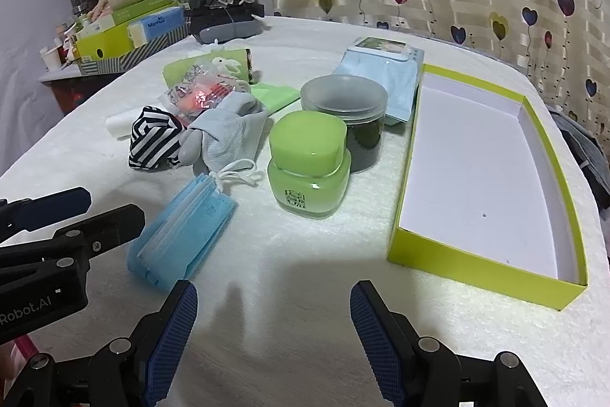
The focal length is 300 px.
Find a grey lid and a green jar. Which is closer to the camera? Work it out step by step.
Grey lid: pixel (354, 99), depth: about 21.1 cm
Green jar: pixel (309, 167), depth: about 17.5 cm
Depths: 17.5 < 21.1
Closer: green jar
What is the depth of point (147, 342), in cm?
7.6
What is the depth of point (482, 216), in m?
0.188
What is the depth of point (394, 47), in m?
0.265
